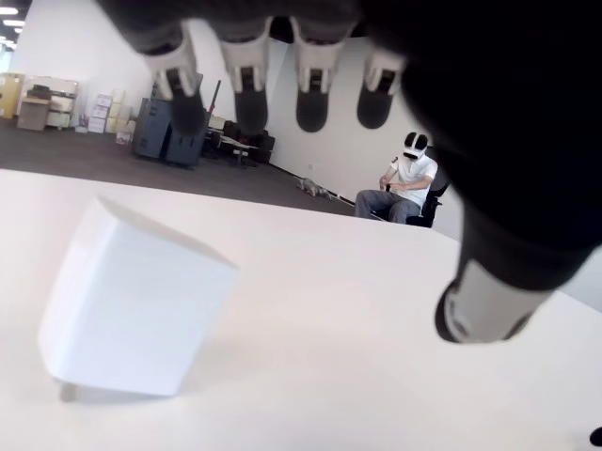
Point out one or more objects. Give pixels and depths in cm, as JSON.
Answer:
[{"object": "charger", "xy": [132, 302], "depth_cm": 11.4}]

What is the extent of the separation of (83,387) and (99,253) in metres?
0.068

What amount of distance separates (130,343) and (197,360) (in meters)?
0.061

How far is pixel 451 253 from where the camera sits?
0.618 m

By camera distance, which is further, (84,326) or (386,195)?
(386,195)

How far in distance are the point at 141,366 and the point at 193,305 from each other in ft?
0.101

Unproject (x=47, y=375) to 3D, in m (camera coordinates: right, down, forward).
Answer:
(-0.103, 0.060, 0.123)

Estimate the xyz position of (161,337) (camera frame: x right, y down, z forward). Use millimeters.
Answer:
(-48, 38, 127)

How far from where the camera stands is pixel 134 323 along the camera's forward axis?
0.384 ft

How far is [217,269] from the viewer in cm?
13.3

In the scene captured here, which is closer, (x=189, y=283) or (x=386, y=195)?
(x=189, y=283)

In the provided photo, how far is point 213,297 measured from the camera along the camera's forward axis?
0.136 metres

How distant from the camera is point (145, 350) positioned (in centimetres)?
12.4

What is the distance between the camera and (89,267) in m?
0.102

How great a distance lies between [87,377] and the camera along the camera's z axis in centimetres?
10.9

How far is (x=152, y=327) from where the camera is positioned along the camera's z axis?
0.123m
